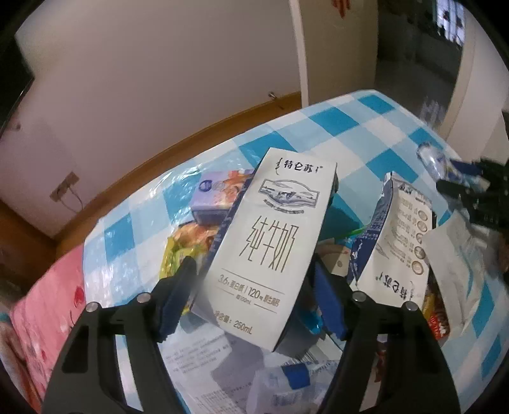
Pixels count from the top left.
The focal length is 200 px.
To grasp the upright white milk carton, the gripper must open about 56 millimetres.
